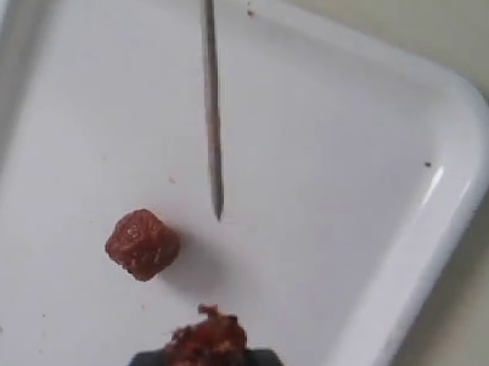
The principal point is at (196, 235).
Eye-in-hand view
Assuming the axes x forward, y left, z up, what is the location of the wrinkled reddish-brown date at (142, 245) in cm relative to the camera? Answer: (21.9, 2.0, -0.4)
